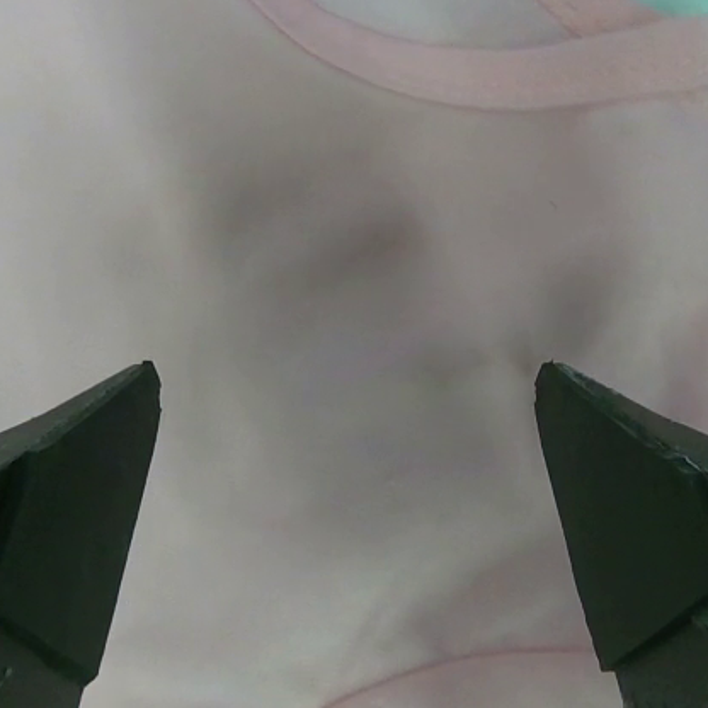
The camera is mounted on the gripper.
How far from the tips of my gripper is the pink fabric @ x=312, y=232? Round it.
0.04 m
